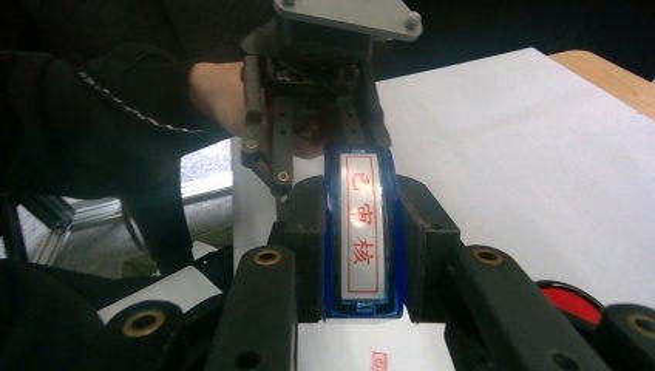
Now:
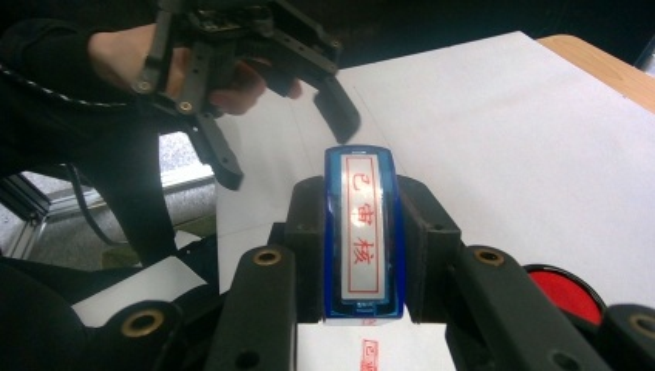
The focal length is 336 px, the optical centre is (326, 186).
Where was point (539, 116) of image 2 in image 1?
[552, 132]
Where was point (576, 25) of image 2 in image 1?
[592, 40]
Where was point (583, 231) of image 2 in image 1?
[595, 247]
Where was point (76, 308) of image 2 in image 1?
[101, 314]
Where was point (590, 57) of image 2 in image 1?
[605, 73]
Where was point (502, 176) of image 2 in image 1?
[513, 192]
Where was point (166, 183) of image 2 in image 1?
[185, 194]
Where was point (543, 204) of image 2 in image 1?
[554, 220]
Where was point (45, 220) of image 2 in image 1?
[69, 229]
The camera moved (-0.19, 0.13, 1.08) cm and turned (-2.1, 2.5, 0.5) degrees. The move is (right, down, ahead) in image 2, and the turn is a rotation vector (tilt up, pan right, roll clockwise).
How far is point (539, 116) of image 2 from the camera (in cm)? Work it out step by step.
Same point in image 1: (552, 132)
Lens distortion: small
With the camera's turn undone = (552, 132) rotated by (2.1, -2.5, -0.5) degrees = (532, 119)
Parallax in x = 532 − 539 = -7 px, too small to triangulate
Depth ≈ 39.2 cm
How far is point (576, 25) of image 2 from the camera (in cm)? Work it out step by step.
Same point in image 1: (592, 40)
Lens distortion: small
With the camera's turn undone = (592, 40) rotated by (2.1, -2.5, -0.5) degrees = (572, 28)
Parallax in x = 572 − 576 = -4 px, too small to triangulate
Depth ≈ 105.1 cm
